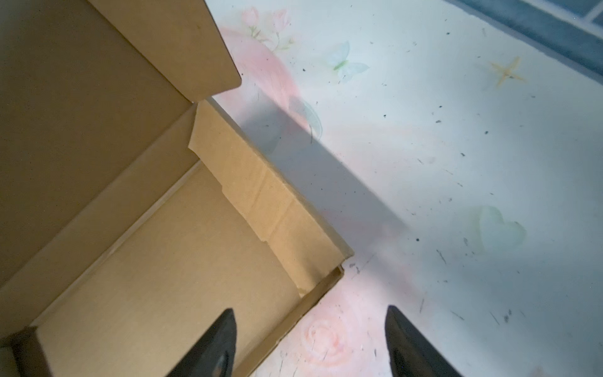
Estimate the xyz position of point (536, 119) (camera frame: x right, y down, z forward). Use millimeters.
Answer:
(205, -63, 187)

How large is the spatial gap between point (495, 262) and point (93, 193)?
0.312m

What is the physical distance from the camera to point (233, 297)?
0.605 feet

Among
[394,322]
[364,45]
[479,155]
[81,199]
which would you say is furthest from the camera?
[364,45]

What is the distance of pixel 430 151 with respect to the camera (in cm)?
19.2

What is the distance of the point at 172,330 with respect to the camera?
0.185 meters

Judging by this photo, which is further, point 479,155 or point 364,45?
point 364,45

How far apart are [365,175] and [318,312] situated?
0.117m

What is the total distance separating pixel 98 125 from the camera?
0.440ft

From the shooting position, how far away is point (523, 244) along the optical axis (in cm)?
16.6

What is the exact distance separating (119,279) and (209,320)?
3.91 inches

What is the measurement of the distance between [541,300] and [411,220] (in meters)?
0.103

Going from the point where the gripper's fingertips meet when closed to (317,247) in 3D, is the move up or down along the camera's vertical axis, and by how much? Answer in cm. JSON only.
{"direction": "up", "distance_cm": 1.9}

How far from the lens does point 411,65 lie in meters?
0.215

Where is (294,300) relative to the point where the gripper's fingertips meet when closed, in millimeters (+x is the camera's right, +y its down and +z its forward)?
(-9, 31, 82)

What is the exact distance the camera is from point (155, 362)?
0.181 m

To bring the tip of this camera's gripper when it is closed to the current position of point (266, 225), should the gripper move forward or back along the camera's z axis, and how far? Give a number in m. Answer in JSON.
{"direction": "forward", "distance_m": 0.069}

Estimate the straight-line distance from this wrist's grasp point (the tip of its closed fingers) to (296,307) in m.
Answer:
0.086

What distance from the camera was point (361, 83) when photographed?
217 mm

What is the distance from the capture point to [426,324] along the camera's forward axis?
16.2cm

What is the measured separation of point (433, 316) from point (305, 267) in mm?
107

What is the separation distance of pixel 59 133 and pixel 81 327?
17.7 centimetres

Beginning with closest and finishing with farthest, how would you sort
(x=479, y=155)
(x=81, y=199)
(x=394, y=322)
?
(x=394, y=322), (x=81, y=199), (x=479, y=155)

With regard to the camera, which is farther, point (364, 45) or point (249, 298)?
point (364, 45)

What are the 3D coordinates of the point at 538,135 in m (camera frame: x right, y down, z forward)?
(0.203, -0.048, 0.183)

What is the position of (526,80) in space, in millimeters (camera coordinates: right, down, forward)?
(206, -100, 197)
